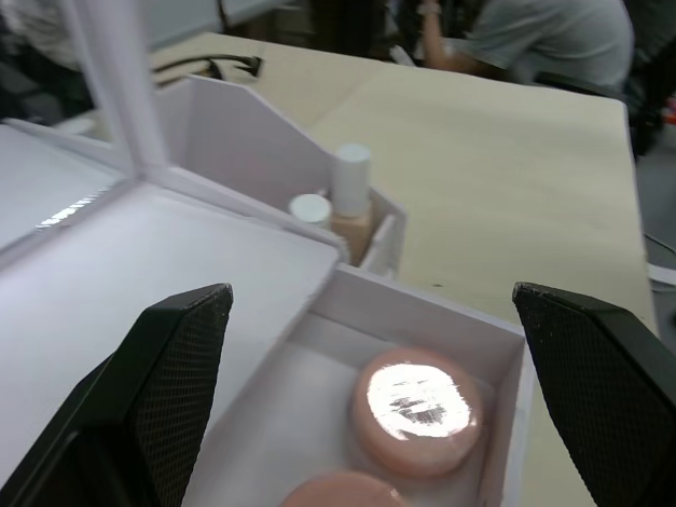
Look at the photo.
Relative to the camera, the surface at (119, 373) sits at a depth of 6.1 centimetres.
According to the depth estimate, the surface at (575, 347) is 7.7 centimetres from the camera.
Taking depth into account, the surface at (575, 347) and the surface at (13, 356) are 18.9 centimetres apart.
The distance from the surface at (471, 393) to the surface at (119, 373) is 16.1 centimetres.
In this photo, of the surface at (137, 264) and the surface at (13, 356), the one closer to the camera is the surface at (13, 356).
